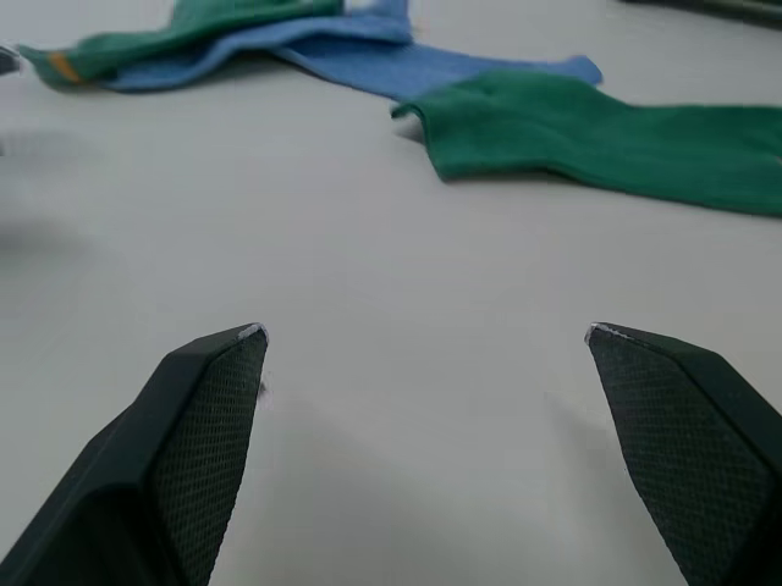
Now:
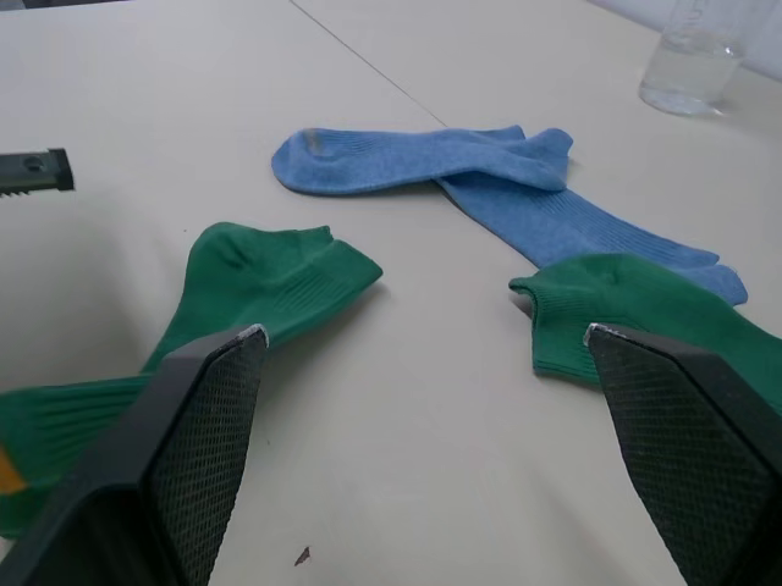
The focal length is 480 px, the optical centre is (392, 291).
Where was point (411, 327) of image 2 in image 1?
[303, 174]
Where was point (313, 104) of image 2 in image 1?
[119, 20]
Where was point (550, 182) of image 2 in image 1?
[399, 34]
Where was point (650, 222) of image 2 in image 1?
[500, 56]
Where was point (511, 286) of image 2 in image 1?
[393, 113]
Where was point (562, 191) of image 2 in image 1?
[412, 43]
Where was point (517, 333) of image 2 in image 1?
[413, 156]
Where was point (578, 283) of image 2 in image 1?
[456, 95]
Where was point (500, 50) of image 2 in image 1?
out of view
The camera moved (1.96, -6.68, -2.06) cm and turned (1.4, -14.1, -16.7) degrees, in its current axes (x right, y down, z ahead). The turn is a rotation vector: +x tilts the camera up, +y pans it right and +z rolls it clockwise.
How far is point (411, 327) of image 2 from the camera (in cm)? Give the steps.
In image 1: (303, 174)
Lens distortion: small
Corrected for the turn = (303, 174) rotated by (-1.4, 14.1, 16.7) degrees = (456, 184)
Disparity in y = 184 − 327 = -143 px
Pixels from centre = 184 − 291 = -107 px
Depth = (focal length × move down − pixels from centre × move ahead) / disparity = (480 × (-6.68) − (-107) × (-2.06)) / (-143) = (-3206.4 − 220.42) / (-143) = -3426.82 / (-143) = 24.0 cm
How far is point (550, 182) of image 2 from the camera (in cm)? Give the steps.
In image 1: (399, 34)
Lens distortion: small
Corrected for the turn = (399, 34) rotated by (-1.4, 14.1, 16.7) degrees = (594, 66)
Disparity in y = 66 − 182 = -116 px
Pixels from centre = 66 − 291 = -225 px
Depth = (focal length × move down − pixels from centre × move ahead) / disparity = (480 × (-6.68) − (-225) × (-2.06)) / (-116) = (-3206.4 − 463.5) / (-116) = -3669.9 / (-116) = 31.6 cm
